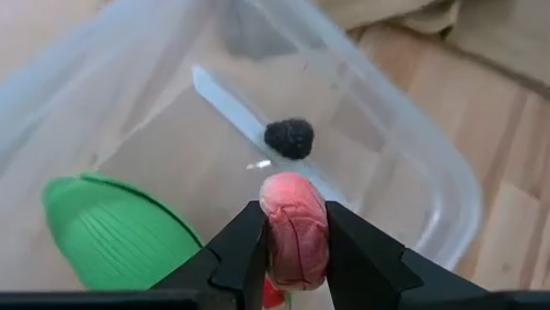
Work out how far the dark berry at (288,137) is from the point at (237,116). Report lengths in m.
roughly 0.035m

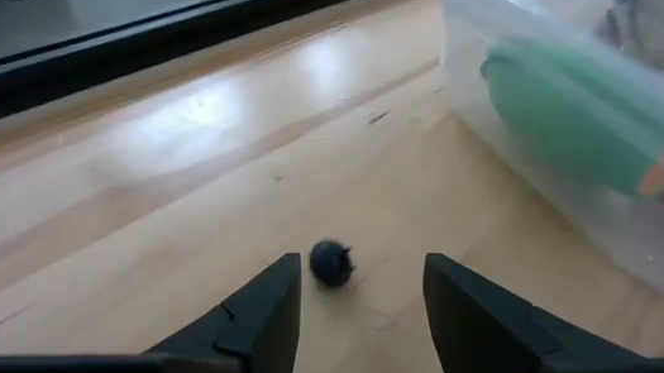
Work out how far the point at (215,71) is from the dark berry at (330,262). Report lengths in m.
roughly 0.141m

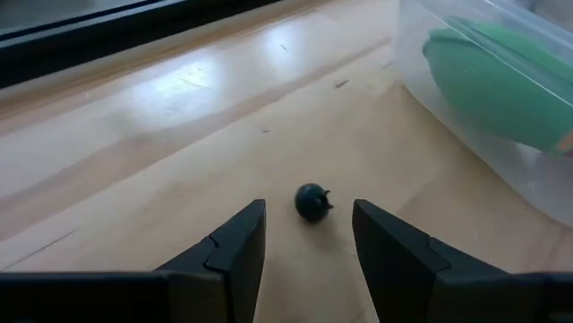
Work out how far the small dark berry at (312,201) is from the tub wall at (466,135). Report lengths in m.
roughly 0.100m

